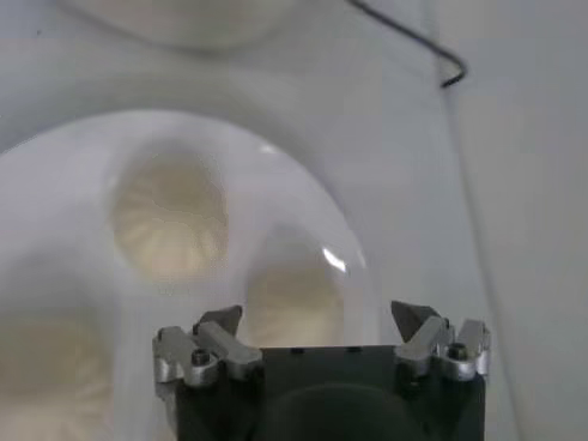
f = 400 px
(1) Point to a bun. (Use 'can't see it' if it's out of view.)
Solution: (294,300)
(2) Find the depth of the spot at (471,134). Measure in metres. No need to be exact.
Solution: 0.48 m
